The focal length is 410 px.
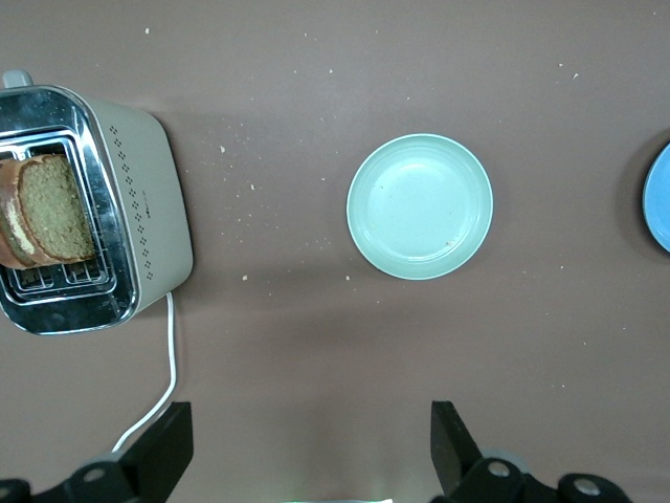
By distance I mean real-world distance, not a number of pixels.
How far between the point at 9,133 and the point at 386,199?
424 mm

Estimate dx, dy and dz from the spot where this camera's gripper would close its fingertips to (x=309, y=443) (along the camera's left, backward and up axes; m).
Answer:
(0.037, -0.493, -0.243)

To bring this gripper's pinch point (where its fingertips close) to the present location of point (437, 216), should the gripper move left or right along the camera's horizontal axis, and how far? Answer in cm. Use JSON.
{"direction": "right", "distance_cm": 14.9}

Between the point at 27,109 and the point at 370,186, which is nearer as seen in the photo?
the point at 27,109

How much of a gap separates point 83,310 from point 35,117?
19.4 cm

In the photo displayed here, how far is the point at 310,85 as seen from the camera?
54.1 cm

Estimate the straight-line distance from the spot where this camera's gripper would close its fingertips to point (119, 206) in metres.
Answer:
0.34

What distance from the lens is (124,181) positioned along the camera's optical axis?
41.9 centimetres

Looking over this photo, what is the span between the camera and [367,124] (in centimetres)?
55.1

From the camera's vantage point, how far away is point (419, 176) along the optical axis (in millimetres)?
558

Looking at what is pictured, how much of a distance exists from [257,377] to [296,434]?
0.12 m

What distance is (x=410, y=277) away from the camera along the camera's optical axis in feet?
1.90

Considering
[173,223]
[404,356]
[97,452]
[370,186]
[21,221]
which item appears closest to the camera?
[21,221]

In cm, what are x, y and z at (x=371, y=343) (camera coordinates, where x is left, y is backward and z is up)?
(-5.0, -61.8, -13.2)

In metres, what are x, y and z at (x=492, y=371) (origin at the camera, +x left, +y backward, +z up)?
(-0.238, -0.624, -0.178)

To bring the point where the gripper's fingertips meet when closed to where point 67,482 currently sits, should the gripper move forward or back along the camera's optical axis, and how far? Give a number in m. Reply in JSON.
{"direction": "back", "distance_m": 0.063}

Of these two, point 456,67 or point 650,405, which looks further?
point 650,405

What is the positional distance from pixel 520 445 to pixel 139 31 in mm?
829

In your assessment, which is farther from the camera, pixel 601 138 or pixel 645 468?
pixel 645 468

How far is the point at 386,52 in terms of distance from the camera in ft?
1.74

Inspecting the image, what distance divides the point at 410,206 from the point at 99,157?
1.240ft

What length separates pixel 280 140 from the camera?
21.95 inches

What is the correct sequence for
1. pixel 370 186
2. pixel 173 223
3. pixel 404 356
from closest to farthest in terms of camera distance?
pixel 173 223 → pixel 370 186 → pixel 404 356

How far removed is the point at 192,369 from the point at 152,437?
1.814 ft

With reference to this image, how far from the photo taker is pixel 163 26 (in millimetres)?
528

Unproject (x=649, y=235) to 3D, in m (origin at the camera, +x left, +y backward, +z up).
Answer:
(-0.445, -0.575, 0.030)

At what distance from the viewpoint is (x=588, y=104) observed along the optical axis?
0.54 metres
